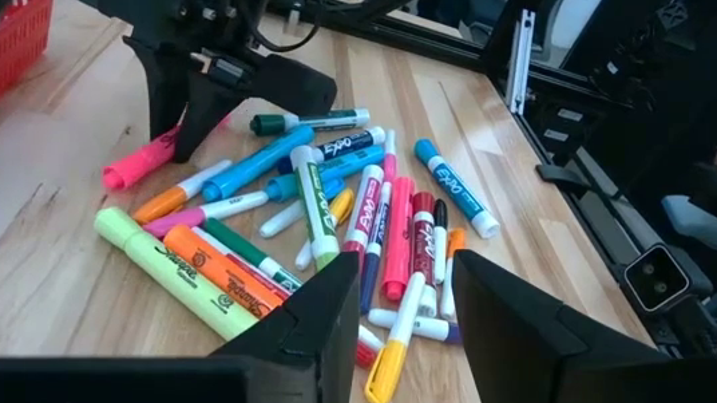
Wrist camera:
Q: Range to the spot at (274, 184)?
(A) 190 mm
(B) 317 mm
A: (B)
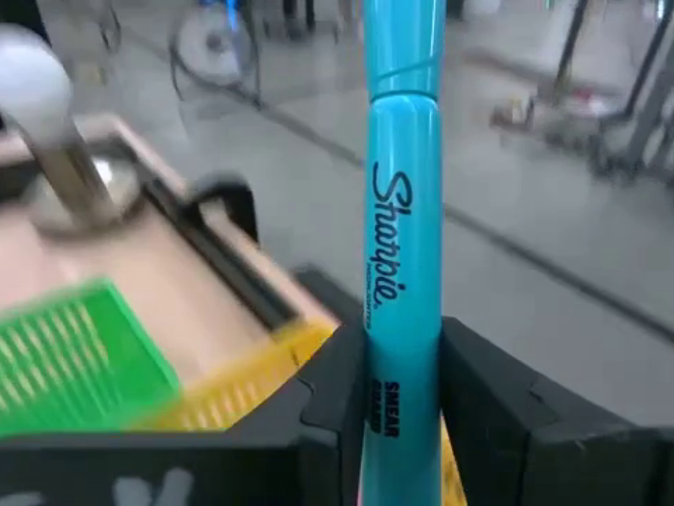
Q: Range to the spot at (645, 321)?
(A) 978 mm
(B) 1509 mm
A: (B)
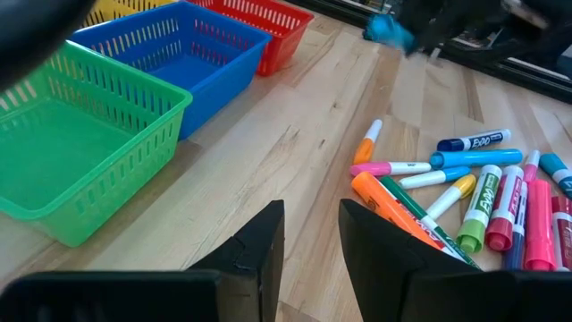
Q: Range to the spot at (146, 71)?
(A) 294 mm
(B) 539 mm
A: (A)
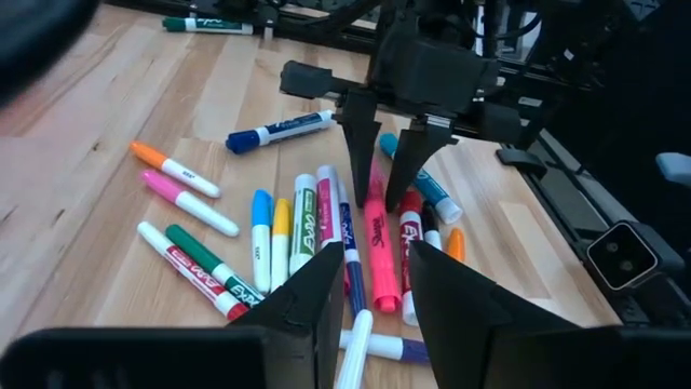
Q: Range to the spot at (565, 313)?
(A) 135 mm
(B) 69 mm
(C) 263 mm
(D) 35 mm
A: (C)
